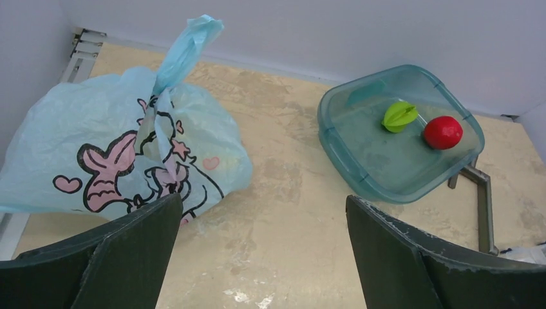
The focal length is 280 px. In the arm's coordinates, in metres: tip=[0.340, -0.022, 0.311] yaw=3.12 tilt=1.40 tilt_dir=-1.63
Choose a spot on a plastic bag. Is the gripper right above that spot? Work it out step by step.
Plastic bag: pixel (97, 148)
Going straight down, the gripper lands at: (217, 279)
Error right in the image ~ -0.137 m
Error up in the image ~ 0.086 m
Image right, in the arm's axes = (cos(yaw), sin(yaw)) = (cos(3.12), sin(3.12)) = (-1.000, 0.022)
Image up, in the arm's axes = (-sin(yaw), cos(yaw)) = (-0.022, -1.000)
Move = error right * image right + error up * image up = -0.137 * (-1.000, 0.022) + 0.086 * (-0.022, -1.000) = (0.135, -0.089) m
New position = tip + move = (0.340, -0.022) + (0.135, -0.089) = (0.475, -0.111) m
Distance to move = sqrt(0.135**2 + (-0.089)**2) = 0.162 m
Lined up (within 0.02 m)? 0.162 >= 0.02, so no
